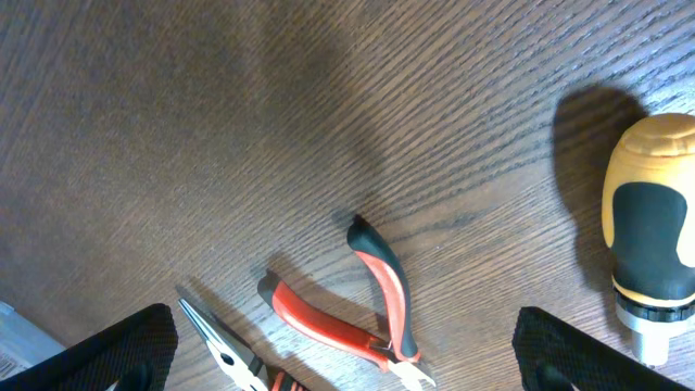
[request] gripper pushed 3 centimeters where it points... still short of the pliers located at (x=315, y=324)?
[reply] yes
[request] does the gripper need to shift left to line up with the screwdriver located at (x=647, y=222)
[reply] no
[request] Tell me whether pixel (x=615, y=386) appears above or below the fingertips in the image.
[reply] below
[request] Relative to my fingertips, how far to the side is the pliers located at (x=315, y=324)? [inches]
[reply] left by 0.6 inches
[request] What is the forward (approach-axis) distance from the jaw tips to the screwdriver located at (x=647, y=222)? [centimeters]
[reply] 2.5 centimeters
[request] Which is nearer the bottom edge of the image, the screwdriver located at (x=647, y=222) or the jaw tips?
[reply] the jaw tips
